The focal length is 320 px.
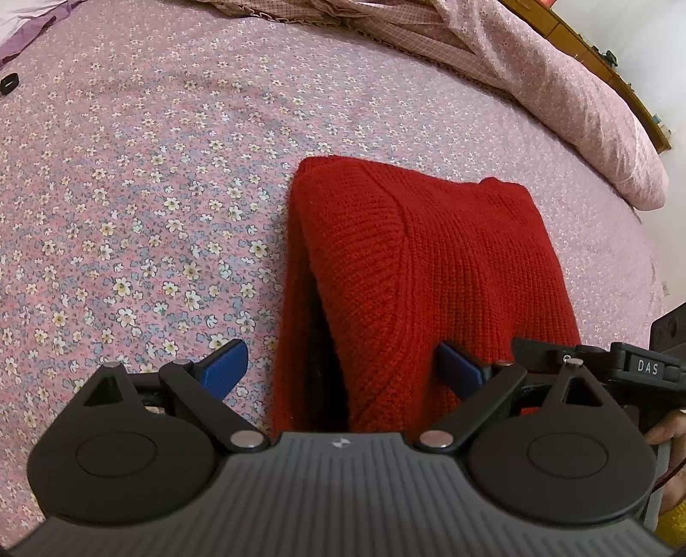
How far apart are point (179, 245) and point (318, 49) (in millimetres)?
336

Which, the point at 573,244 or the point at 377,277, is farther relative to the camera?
the point at 573,244

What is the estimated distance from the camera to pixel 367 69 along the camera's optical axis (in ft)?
1.234

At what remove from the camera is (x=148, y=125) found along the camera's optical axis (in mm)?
219

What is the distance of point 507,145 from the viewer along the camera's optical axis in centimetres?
42.7

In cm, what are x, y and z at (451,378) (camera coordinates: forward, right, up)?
(12.1, 4.5, -4.5)

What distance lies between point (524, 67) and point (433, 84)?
216mm

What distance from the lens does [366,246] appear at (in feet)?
0.504

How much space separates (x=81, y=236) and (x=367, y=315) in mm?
194

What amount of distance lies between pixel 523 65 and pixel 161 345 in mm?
662

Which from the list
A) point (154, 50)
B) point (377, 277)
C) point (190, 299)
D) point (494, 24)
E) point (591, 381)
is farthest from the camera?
point (494, 24)

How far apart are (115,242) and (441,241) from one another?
203mm

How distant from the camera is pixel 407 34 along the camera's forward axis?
1.325ft

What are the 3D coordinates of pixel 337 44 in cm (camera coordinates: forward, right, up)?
(38.1, -0.8, 32.4)

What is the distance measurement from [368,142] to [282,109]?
0.092 metres

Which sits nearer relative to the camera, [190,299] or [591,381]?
[591,381]

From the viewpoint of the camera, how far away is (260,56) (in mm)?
312

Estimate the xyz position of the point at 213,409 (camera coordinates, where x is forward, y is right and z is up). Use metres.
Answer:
(0.069, -0.032, -0.034)

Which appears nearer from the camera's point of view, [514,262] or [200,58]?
[514,262]

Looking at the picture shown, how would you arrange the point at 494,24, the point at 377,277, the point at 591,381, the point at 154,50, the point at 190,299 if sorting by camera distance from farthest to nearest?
the point at 494,24 → the point at 154,50 → the point at 190,299 → the point at 377,277 → the point at 591,381

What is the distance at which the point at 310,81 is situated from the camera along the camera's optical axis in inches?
12.64

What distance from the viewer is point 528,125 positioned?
51.1 centimetres

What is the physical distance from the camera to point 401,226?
16.3 cm
